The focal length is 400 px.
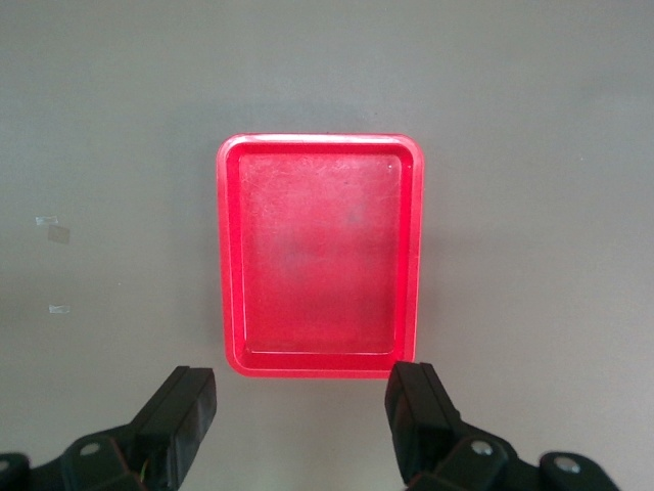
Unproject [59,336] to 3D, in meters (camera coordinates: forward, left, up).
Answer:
(0.587, 0.404, -0.133)

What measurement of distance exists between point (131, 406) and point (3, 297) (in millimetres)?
247

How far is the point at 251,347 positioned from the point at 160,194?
9.93 inches

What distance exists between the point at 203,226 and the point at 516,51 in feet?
1.552

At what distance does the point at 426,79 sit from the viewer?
1.673 ft

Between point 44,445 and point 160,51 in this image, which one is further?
point 44,445

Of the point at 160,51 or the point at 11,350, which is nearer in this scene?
the point at 160,51

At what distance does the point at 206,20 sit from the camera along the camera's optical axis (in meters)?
0.502

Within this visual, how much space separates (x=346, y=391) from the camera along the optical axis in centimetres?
59.4

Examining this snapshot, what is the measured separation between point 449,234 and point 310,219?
0.634ft

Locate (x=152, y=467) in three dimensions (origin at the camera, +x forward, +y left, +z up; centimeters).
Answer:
(12.1, 5.5, -6.8)

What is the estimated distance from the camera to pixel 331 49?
0.506 m

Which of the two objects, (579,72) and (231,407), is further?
(231,407)

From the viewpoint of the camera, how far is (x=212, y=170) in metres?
0.538

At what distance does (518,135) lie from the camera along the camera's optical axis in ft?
1.708

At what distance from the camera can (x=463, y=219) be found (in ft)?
1.779

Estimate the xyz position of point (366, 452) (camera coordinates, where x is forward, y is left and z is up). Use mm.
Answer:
(614, -57, -321)

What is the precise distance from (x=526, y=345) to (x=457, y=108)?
0.351 m

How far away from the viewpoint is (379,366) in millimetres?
564

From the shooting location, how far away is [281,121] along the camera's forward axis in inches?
20.61

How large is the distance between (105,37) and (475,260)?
576 millimetres
